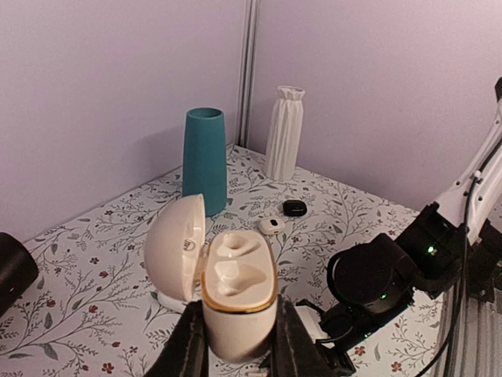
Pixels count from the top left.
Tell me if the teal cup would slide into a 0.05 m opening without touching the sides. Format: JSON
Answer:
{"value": false}
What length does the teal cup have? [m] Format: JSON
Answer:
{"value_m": 0.193}
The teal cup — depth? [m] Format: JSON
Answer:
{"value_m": 0.573}
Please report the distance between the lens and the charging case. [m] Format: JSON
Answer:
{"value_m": 0.082}
